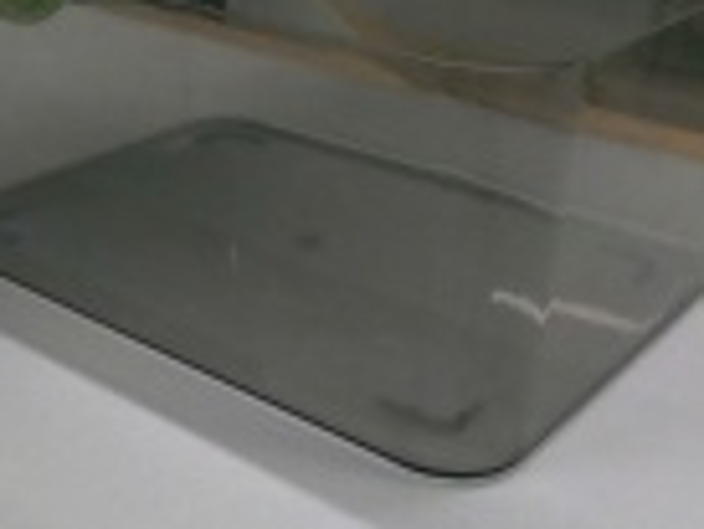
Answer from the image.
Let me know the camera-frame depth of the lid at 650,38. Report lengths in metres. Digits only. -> 0.245
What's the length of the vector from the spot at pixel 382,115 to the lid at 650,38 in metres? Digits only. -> 0.062
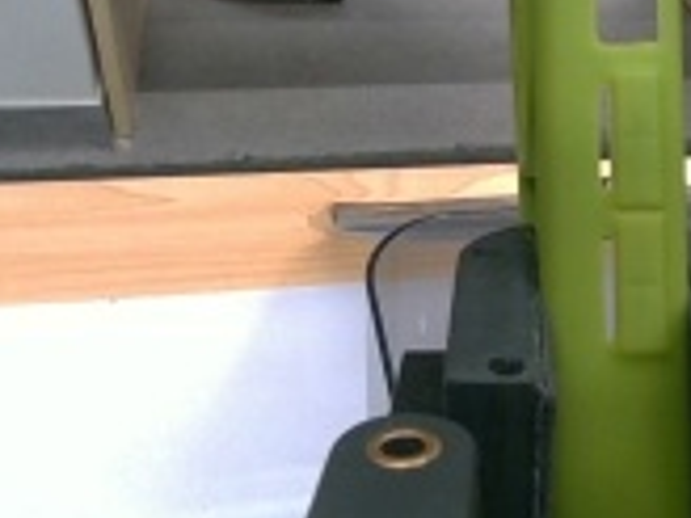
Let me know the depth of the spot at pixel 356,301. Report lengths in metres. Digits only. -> 0.329
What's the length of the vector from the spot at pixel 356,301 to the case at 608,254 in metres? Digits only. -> 0.260
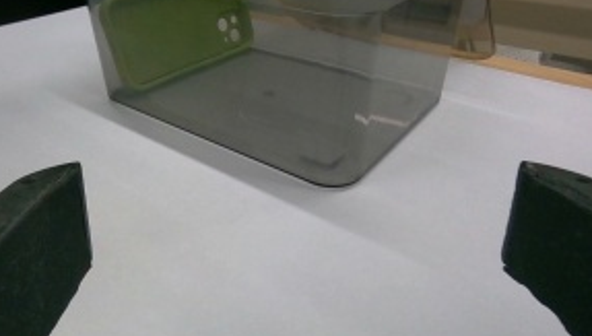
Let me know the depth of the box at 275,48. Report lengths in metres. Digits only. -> 0.229
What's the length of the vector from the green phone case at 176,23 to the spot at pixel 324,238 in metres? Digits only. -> 0.154
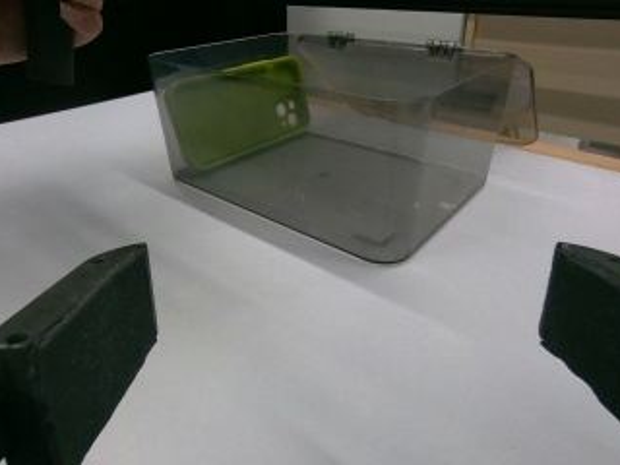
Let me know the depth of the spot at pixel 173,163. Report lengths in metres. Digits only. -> 0.353
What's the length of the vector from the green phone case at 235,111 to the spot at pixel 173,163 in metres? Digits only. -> 0.105
